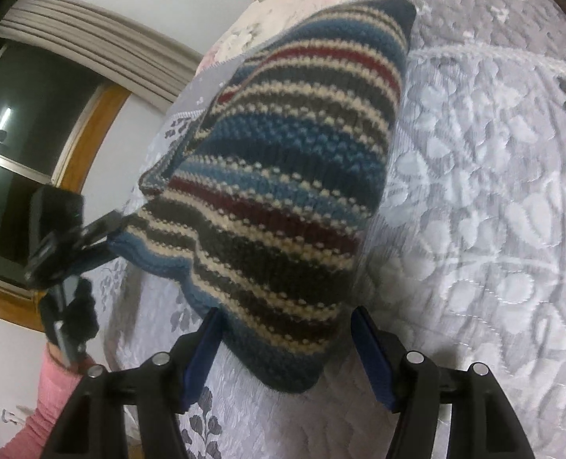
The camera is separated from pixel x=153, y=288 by 28.7 centimetres.
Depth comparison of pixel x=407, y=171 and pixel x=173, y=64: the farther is pixel x=173, y=64.
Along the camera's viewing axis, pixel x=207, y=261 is 11.7 centimetres out.
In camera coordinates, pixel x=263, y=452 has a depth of 12.1 centimetres.
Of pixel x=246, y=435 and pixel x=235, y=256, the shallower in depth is pixel x=235, y=256.
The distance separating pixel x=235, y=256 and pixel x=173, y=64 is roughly 131.1 centimetres.
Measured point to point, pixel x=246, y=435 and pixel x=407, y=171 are 22.2 centimetres apart.
